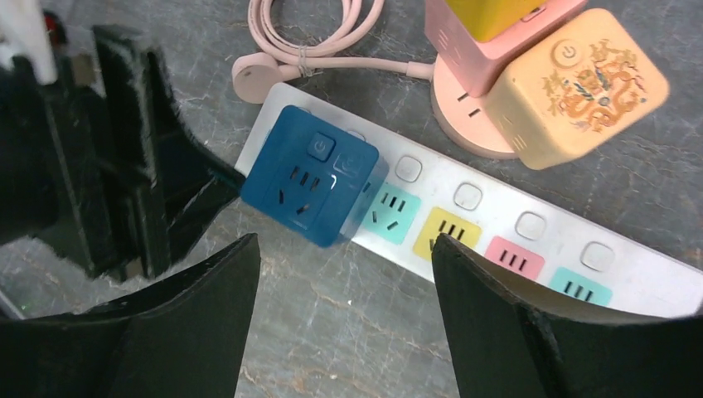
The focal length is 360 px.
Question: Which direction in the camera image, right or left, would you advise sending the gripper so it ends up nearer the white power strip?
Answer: right

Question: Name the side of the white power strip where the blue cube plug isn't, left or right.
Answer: right

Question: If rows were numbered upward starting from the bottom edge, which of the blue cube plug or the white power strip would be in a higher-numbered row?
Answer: the blue cube plug

